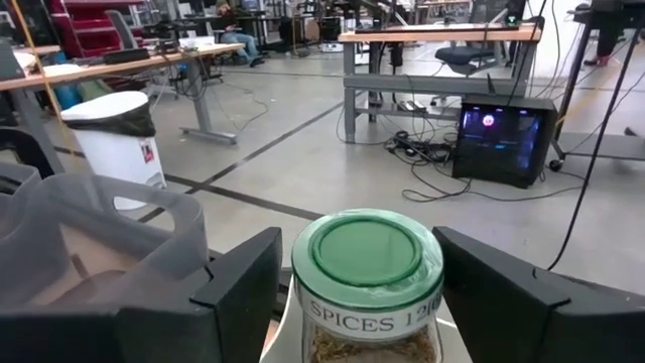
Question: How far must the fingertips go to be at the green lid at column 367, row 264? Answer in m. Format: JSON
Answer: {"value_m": 0.023}

